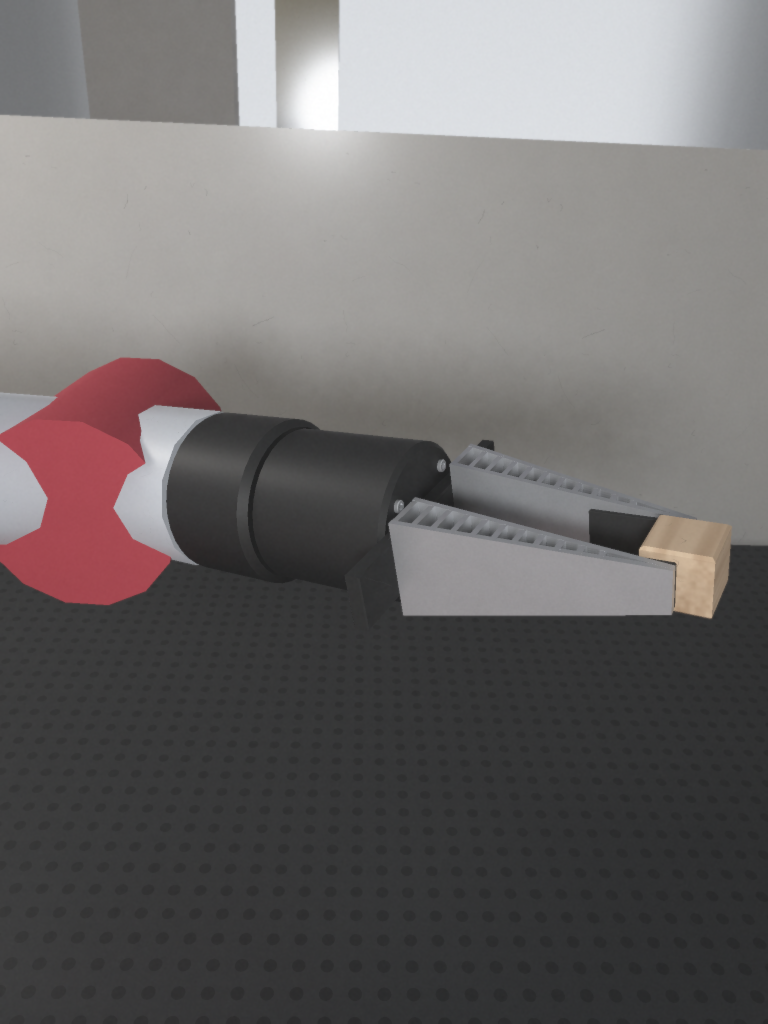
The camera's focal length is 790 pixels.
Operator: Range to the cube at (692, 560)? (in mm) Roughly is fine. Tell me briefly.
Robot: That's 241 millimeters.
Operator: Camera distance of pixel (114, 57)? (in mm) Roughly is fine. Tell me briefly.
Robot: 3009 millimeters from the camera.
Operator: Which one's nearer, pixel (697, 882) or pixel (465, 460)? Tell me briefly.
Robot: Should be pixel (465, 460).
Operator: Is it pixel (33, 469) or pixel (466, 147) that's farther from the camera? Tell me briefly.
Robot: Pixel (466, 147), it's more distant.
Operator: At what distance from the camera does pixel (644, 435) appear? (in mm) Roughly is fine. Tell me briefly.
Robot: It's about 837 millimeters away.
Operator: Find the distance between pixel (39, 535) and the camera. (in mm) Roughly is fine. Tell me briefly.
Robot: About 354 millimeters from the camera.
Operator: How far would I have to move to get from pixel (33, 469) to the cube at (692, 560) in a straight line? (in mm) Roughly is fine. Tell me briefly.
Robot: The distance is about 266 millimeters.
